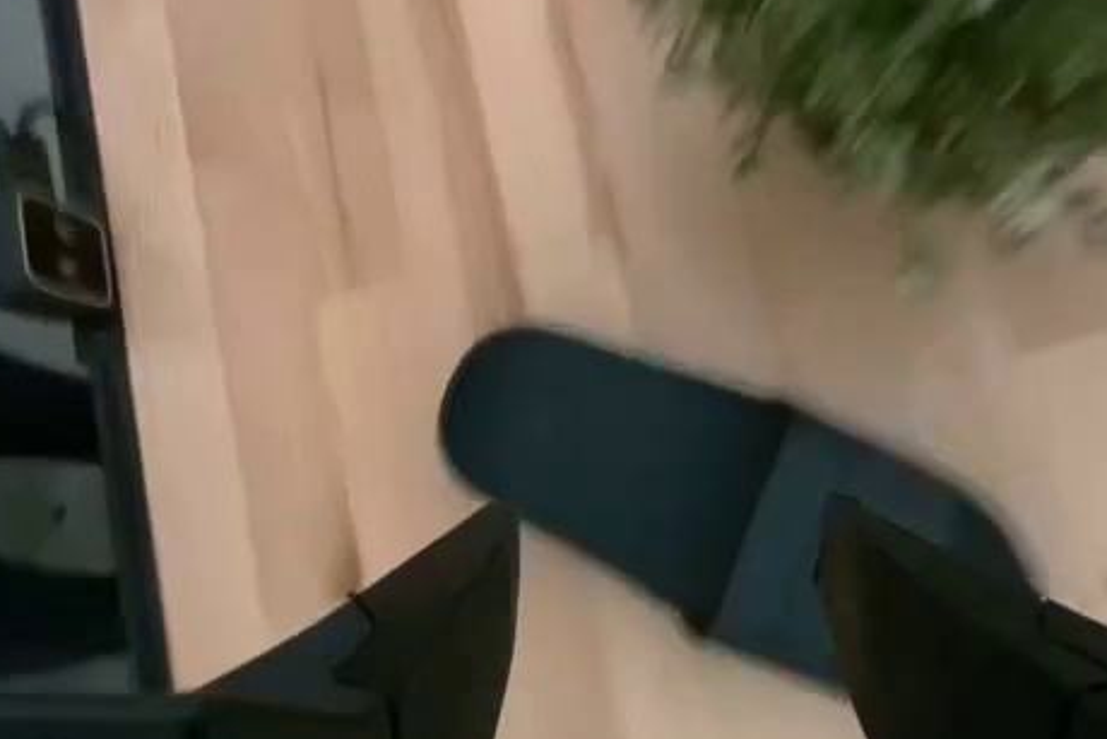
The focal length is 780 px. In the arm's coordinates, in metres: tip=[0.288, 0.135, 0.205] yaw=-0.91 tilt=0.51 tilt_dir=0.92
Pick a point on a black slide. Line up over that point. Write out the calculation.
Black slide: pixel (670, 470)
Going straight down, the gripper lands at: (690, 514)
Offset right in the picture ~ -0.007 m
Offset up in the picture ~ 0.017 m
Picture right, in the arm's axes = (cos(yaw), sin(yaw)) = (cos(-0.91), sin(-0.91)) = (0.614, -0.790)
Picture up, in the arm's axes = (-sin(yaw), cos(yaw)) = (0.790, 0.614)
Move = offset right * picture right + offset up * picture up = -0.007 * (0.614, -0.790) + 0.017 * (0.790, 0.614) = (0.009, 0.016) m
Goal = tip + move = (0.288, 0.135) + (0.009, 0.016) = (0.297, 0.151) m
Length of the move = sqrt(0.009**2 + 0.016**2) = 0.018 m
Lined up before the move (within 0.02 m)? 0.018 < 0.02, so yes
